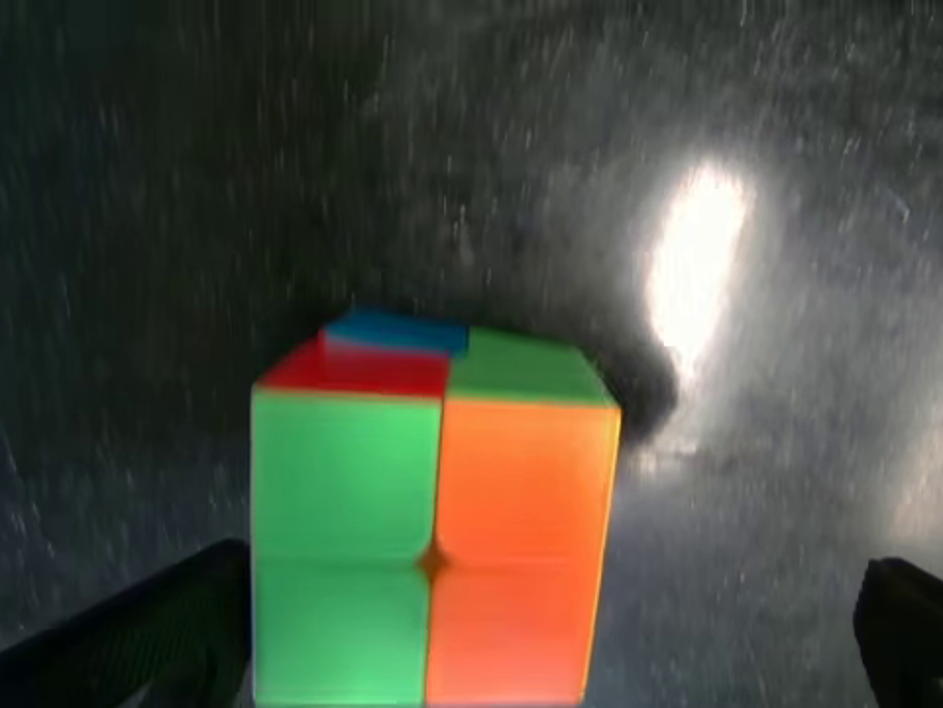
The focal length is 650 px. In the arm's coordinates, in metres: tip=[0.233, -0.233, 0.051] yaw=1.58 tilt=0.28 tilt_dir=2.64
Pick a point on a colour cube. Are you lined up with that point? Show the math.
Colour cube: pixel (433, 522)
Spot straight below the gripper: (567, 555)
Gap right in the picture ≈ -0.020 m
Gap up in the picture ≈ 0.007 m
Picture right, in the arm's axes = (cos(yaw), sin(yaw)) = (cos(1.58), sin(1.58)) = (-0.009, 1.000)
Picture up, in the arm's axes = (-sin(yaw), cos(yaw)) = (-1.000, -0.009)
Move = gap right * picture right + gap up * picture up = -0.020 * (-0.009, 1.000) + 0.007 * (-1.000, -0.009) = (-0.007, -0.020) m
Target = tip + move = (0.233, -0.233) + (-0.007, -0.020) = (0.226, -0.253) m
Length of the move = sqrt((-0.007)^2 + (-0.020)^2) = 0.021 m
Lined up (within 0.02 m)? 0.021 >= 0.02, so no
